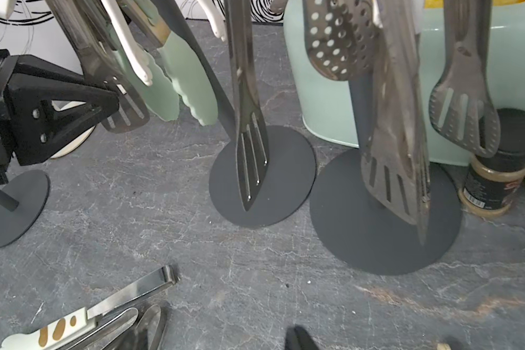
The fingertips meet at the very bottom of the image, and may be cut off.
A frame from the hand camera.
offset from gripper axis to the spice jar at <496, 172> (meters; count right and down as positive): 0.215, 0.052
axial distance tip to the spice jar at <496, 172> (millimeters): 172
